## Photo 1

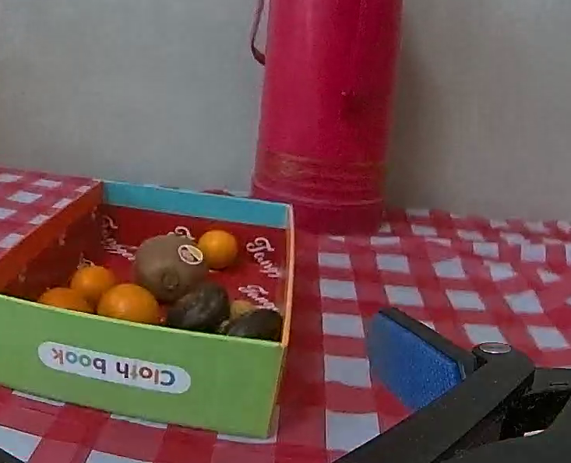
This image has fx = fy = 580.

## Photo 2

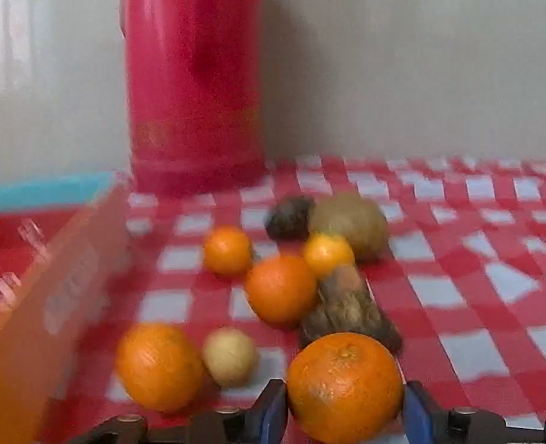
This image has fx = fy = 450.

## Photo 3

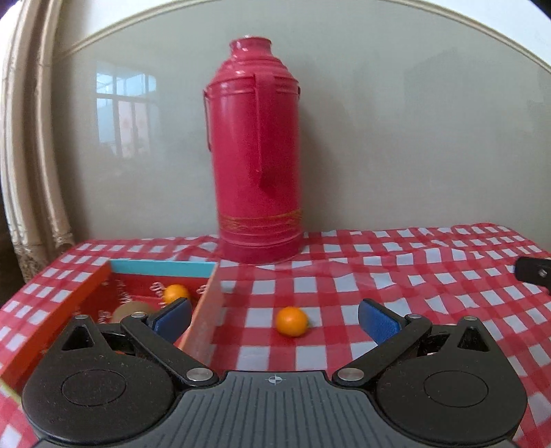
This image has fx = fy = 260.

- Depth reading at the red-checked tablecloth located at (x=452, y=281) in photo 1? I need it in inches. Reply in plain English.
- About 20.5 inches from the camera.
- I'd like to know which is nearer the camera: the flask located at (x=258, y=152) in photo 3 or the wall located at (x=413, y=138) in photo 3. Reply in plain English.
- The closer one is the flask.
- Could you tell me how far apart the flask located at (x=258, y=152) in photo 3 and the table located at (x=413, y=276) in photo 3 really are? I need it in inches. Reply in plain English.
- It comes to 11.2 inches.
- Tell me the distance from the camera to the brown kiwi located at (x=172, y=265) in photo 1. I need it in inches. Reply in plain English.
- It's about 15.5 inches away.
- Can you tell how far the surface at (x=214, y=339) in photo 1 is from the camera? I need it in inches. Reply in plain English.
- Estimated at 10.4 inches.
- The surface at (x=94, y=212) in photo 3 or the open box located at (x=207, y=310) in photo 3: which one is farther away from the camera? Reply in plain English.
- The surface at (x=94, y=212) in photo 3 is further.
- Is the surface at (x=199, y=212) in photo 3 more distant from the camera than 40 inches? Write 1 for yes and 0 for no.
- 0
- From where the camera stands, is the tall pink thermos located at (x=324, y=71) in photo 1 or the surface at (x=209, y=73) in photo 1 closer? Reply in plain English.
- It looks like the tall pink thermos located at (x=324, y=71) in photo 1 is nearer.
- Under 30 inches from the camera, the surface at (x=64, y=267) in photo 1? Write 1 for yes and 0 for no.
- 1
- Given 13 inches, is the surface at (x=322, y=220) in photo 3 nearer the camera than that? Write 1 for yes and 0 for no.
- 0
